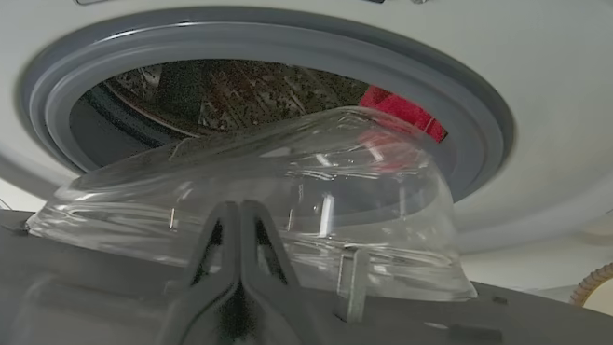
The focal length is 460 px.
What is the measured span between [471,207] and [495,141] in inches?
4.93

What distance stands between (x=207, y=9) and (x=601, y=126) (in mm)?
216

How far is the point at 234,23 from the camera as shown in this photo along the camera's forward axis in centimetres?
20.1

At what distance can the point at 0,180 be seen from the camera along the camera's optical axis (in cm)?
37.2

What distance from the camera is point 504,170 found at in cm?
33.4

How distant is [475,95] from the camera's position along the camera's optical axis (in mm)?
249

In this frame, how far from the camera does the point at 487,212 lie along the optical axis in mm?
411

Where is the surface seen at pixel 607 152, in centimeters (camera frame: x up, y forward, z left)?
(1.1, 29.3, -17.2)

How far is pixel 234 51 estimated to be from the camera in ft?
0.702

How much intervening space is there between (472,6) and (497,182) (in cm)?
19.2

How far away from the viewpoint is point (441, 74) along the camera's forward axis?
231 mm

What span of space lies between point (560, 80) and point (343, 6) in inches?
4.46

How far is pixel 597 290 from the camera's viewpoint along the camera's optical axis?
46.3 cm

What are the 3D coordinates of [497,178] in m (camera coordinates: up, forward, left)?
(-0.005, 0.346, -0.131)

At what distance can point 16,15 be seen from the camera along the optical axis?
7.73 inches

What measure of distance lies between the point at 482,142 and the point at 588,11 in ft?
0.367

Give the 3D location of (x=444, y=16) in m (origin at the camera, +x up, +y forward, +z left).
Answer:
(0.062, 0.195, -0.054)

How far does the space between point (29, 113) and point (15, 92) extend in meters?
0.026
